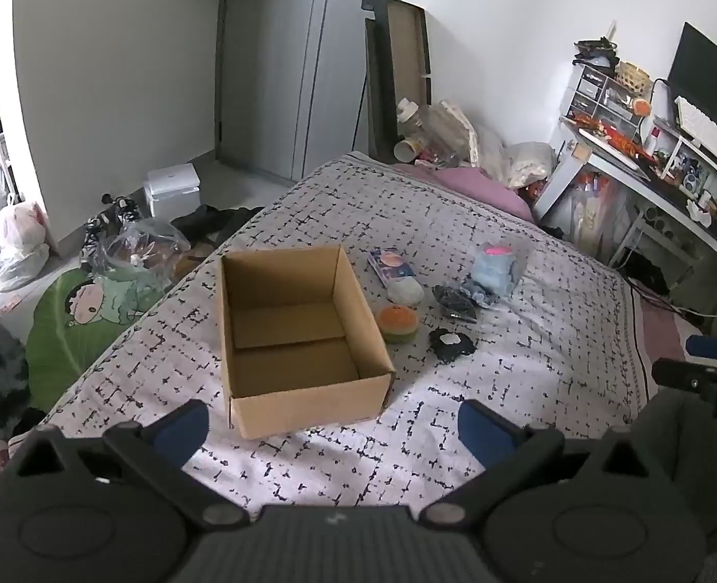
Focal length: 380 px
Do you think the printed packet seen at (390, 266) or the surface at (463, 346) is closer to the camera?
[a] the printed packet seen at (390, 266)
[b] the surface at (463, 346)
=> b
Quick one: the green cushion seen at (84, 317) or the dark bag seen at (454, 300), which is farther out from the camera?
[a] the dark bag
[b] the green cushion
=> b
For my depth test, please say which of the cluttered white desk seen at (646, 175) and the white box seen at (169, 189) is the farther object.
[a] the cluttered white desk
[b] the white box
=> b
